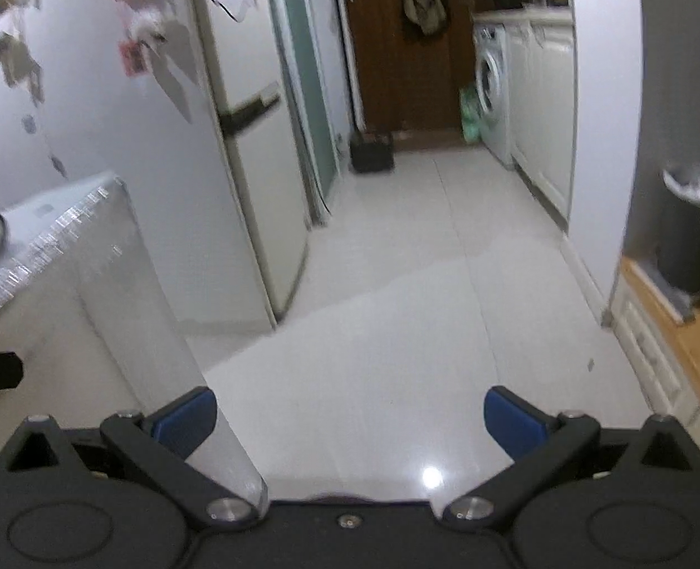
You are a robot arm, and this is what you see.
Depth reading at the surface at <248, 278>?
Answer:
approximately 1.25 m
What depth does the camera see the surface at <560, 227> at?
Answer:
approximately 1.61 m
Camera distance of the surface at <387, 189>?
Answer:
approximately 2.21 m
